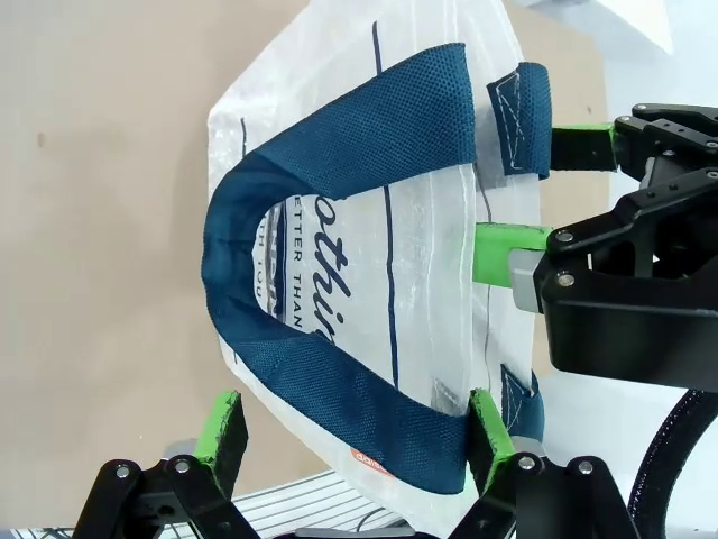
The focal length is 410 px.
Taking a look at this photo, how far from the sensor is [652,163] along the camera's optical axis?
126mm

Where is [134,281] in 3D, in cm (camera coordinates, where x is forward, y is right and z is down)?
(32.2, -19.9, 0.5)

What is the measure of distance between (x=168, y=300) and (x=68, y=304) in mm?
96

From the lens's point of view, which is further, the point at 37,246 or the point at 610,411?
the point at 610,411

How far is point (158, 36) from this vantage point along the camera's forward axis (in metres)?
0.283

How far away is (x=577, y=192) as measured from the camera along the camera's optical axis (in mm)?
585

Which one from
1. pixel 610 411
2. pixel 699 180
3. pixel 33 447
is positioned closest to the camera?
pixel 699 180

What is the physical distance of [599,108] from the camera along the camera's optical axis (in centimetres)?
58.3

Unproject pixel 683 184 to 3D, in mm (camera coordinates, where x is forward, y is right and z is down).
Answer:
(98, 104, -29)

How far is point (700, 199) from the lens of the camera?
0.306 ft

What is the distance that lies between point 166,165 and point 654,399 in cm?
142.5

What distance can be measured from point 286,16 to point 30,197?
28.6 centimetres

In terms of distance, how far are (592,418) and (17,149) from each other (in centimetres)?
169.2

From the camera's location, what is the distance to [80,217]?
0.945 feet

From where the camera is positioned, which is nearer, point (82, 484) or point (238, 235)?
point (238, 235)

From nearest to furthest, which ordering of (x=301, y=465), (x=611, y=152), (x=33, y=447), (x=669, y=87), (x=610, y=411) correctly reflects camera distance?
(x=611, y=152) → (x=33, y=447) → (x=301, y=465) → (x=669, y=87) → (x=610, y=411)

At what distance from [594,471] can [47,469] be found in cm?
47.2

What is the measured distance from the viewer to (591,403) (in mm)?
1292

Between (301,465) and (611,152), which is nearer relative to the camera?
(611,152)

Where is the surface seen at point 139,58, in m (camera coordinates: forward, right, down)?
(0.281, -0.190, -0.187)

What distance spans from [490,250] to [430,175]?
0.031m

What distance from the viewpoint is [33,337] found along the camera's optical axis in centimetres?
28.2

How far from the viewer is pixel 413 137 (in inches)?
4.56
